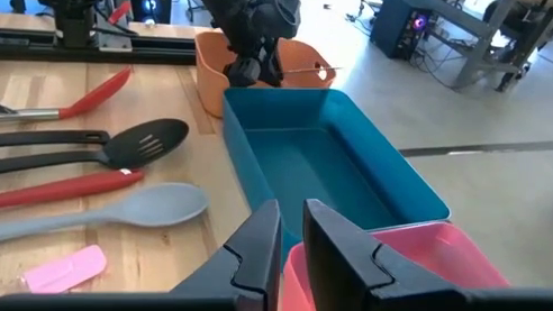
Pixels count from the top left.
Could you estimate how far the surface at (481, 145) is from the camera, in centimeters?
About 250.0 cm.
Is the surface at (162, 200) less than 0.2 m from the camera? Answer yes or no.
No
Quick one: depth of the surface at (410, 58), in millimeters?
Roughly 3557 mm.
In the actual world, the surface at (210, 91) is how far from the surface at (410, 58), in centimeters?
Around 345.4 cm.
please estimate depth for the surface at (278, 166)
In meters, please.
Its depth is about 0.479 m.
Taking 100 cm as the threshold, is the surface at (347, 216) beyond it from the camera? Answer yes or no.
No
